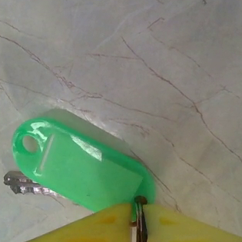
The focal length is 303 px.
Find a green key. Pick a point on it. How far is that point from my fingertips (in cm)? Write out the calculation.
Where the fingertips would meet: pixel (137, 220), depth ≈ 9.3 cm
Green key: pixel (83, 170), depth ≈ 9.5 cm
Ahead = object depth − fingertip depth = 9.5 − 9.3 = 0.2 cm
Right of the fingertips ≈ -1.7 cm
Down from the fingertips ≈ -1.5 cm
Straight-line distance = √(ahead² + right² + down²) = √(0.2² + (-1.7)² + (-1.5)²) = 2.3 cm
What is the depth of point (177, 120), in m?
0.087
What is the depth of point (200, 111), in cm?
8.5
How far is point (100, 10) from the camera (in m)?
0.086
